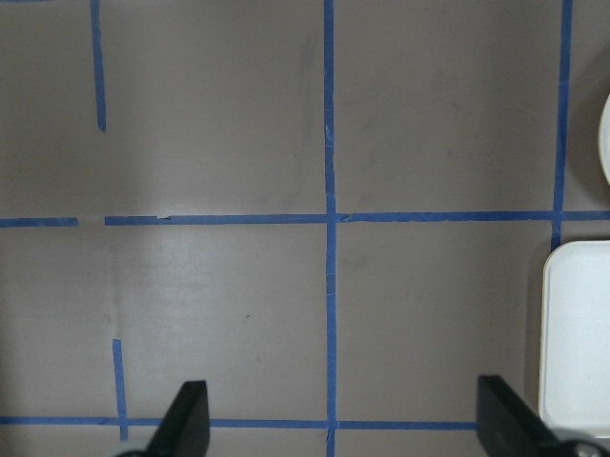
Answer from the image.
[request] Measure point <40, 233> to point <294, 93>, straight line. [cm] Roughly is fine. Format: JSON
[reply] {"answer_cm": 32}
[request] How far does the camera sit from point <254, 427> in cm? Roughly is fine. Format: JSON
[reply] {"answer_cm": 52}
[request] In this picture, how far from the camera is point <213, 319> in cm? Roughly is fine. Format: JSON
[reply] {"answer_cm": 50}
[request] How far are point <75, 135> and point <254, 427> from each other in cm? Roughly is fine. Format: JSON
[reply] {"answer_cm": 38}
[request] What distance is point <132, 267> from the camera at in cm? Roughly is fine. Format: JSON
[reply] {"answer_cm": 50}
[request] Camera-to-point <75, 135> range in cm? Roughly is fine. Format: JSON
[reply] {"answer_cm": 48}
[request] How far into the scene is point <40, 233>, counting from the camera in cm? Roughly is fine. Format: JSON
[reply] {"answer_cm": 50}
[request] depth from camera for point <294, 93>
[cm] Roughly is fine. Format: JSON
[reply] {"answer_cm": 46}
